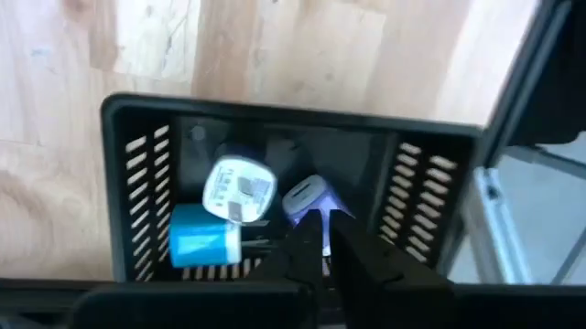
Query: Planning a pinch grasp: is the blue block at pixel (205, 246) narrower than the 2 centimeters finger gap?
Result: Nope
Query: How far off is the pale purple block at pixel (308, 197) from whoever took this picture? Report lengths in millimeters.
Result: 165 millimeters
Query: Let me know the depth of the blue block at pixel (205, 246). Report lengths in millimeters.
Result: 148 millimeters
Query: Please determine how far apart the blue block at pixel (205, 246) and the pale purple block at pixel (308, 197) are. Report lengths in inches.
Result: 2.3 inches
